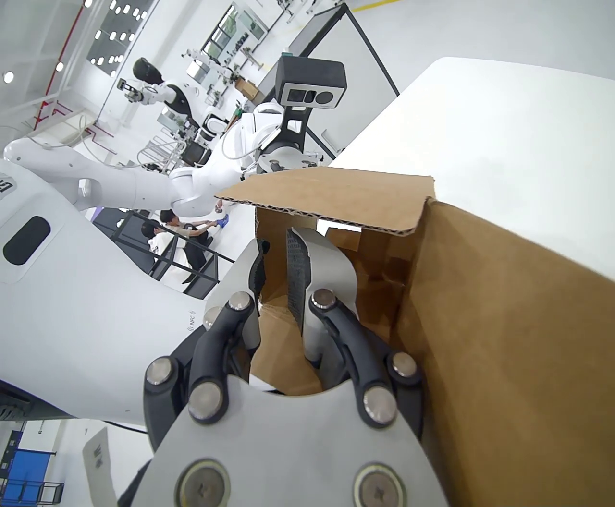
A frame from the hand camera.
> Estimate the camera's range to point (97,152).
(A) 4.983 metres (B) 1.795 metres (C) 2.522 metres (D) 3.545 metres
A
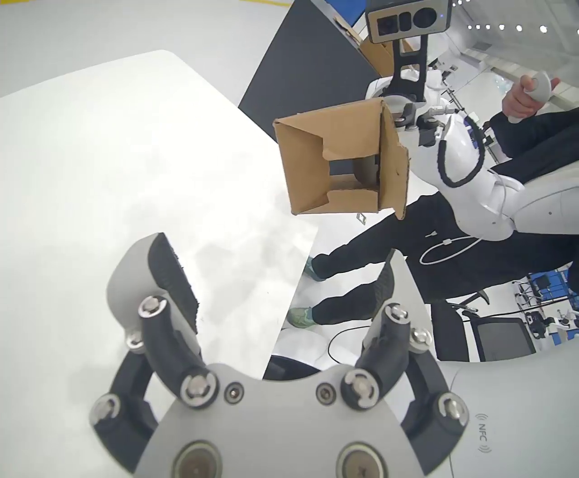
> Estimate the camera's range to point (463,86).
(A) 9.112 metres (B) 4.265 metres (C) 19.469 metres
B
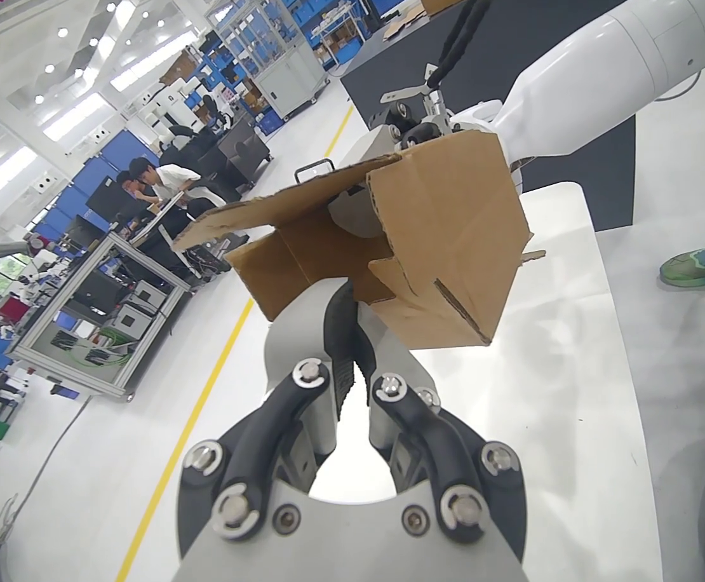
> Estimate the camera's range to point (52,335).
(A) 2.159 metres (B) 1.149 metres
A
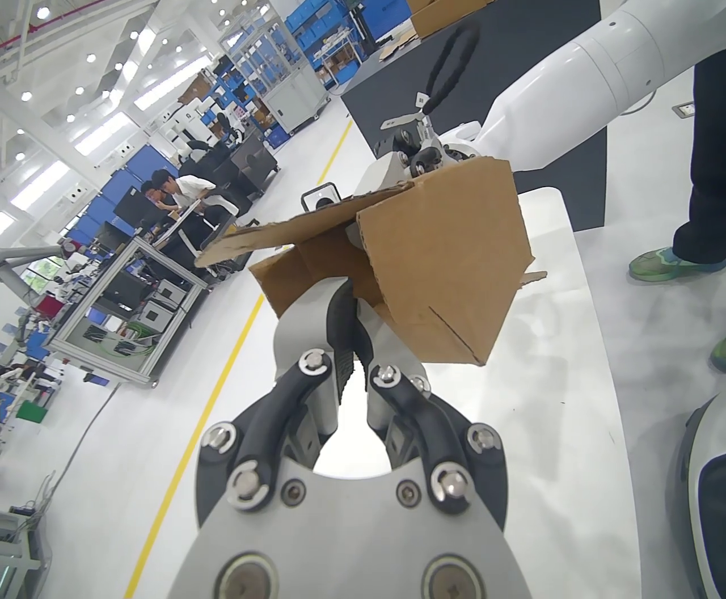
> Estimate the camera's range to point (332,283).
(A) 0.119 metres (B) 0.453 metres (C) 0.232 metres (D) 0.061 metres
A
